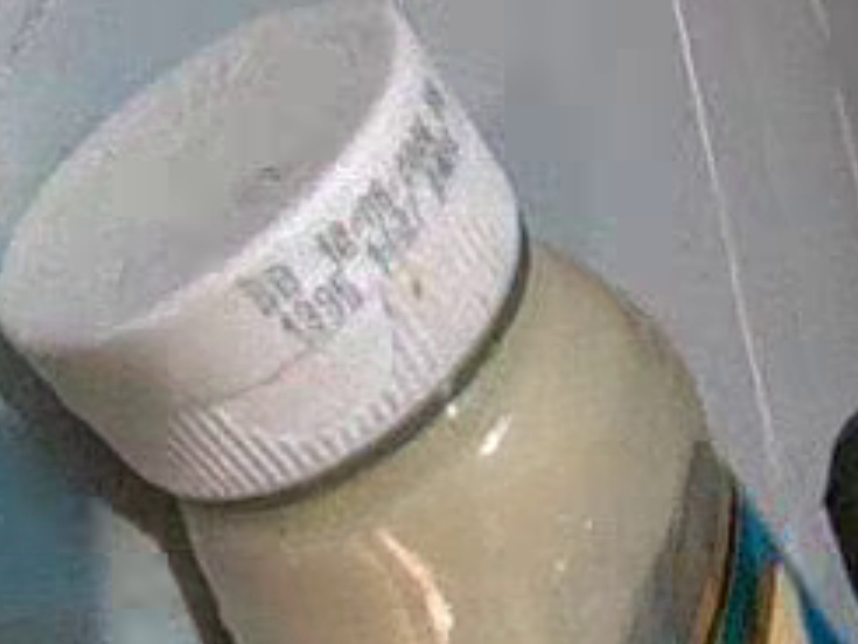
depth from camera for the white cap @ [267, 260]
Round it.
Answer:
Approx. 10 cm
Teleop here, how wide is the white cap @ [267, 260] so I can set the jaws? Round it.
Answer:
Approx. 4 cm
